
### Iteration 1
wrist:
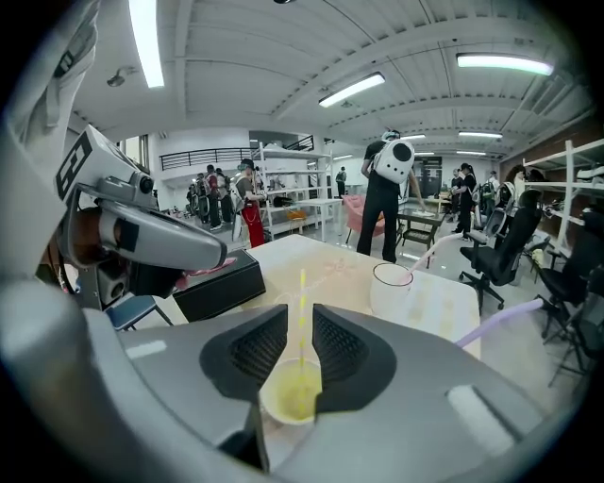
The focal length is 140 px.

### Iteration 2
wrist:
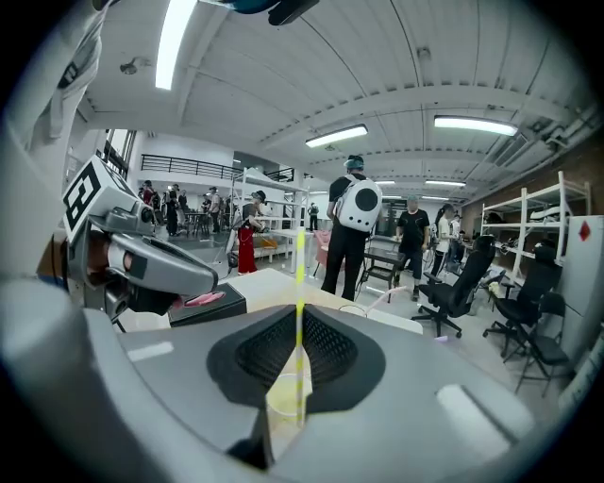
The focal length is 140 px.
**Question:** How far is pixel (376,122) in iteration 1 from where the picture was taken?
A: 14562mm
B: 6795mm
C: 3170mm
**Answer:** C: 3170mm

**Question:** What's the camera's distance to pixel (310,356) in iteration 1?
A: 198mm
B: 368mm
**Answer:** A: 198mm

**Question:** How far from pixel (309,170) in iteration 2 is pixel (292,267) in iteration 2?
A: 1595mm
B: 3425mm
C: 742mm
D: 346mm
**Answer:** B: 3425mm

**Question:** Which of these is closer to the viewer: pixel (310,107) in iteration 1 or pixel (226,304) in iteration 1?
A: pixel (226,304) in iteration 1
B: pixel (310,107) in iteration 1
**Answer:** A: pixel (226,304) in iteration 1

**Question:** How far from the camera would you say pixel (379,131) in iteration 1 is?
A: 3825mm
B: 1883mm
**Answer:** A: 3825mm

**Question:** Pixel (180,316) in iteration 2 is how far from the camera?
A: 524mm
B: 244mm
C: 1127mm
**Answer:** B: 244mm

